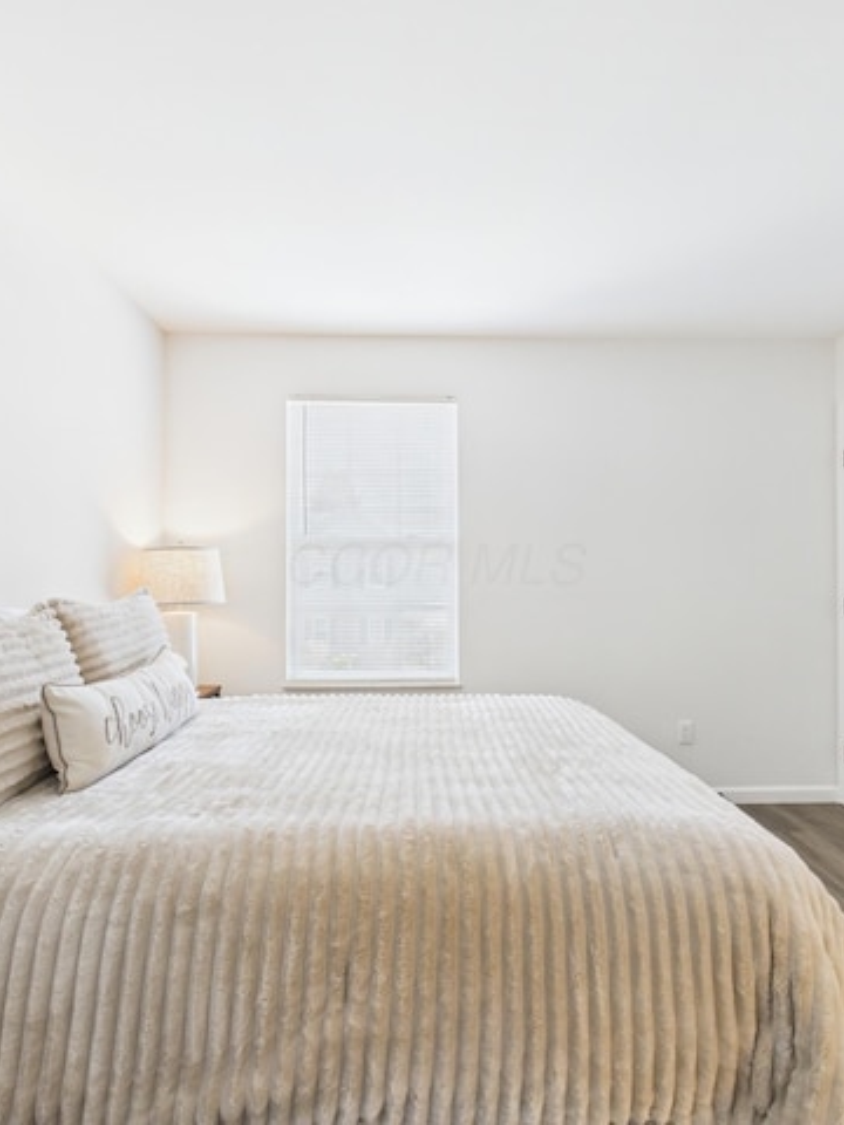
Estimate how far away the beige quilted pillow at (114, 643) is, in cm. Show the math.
Opposite edges: (69, 643), (161, 612)
Real size: about 28.9 cm
Apparent size = sqrt((161 - 69)^2 + (643 - 612)^2) = 97 px
Focal length: about 700 px
Distance from the camera = focal length * real size / apparent size = 700 * 28.9 / 97 = 208.6 cm
